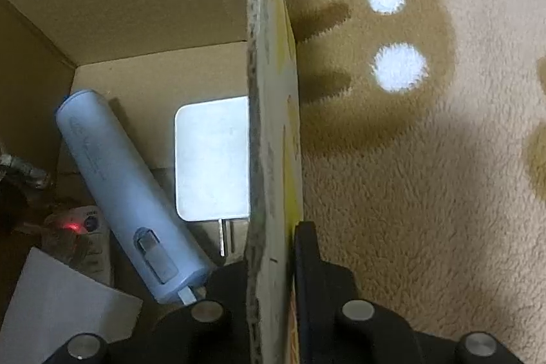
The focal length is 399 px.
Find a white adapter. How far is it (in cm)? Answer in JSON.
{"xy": [213, 162], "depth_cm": 16.1}
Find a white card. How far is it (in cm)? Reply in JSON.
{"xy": [59, 316], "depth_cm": 12.3}
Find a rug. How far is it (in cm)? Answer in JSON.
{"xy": [506, 123], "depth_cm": 16.6}
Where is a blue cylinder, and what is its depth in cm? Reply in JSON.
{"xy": [126, 194], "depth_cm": 16.1}
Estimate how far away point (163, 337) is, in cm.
6.8
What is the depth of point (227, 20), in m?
0.192
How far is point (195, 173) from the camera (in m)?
0.161
